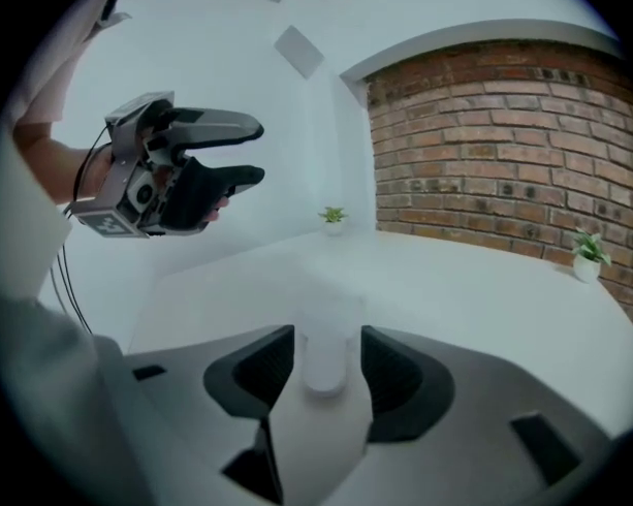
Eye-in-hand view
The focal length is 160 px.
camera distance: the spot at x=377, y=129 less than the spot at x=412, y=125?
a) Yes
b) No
b
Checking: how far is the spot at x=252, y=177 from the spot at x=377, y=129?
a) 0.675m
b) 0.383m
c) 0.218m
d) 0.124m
a
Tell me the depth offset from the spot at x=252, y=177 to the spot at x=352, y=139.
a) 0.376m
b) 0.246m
a
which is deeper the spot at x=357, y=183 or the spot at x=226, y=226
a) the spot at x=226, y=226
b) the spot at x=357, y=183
b
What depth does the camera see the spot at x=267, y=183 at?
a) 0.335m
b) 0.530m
b
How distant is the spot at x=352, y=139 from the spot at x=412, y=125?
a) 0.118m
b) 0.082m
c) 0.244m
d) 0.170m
c
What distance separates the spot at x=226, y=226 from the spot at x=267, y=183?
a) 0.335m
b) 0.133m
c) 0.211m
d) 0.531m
c
